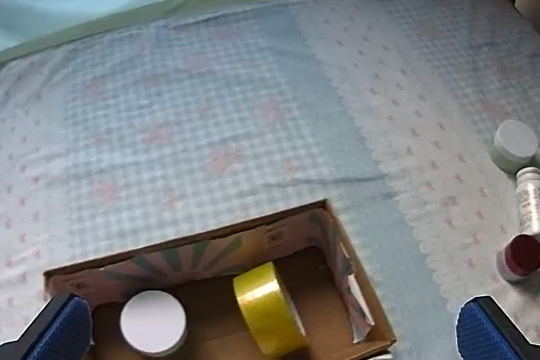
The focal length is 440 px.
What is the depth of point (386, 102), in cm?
65.8
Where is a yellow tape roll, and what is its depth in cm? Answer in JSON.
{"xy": [269, 318], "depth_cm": 38.9}
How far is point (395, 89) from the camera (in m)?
0.672
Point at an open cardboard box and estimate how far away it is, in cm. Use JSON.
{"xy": [365, 300], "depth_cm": 40.2}
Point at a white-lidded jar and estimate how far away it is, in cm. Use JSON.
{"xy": [154, 323], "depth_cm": 41.9}
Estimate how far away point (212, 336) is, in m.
0.461
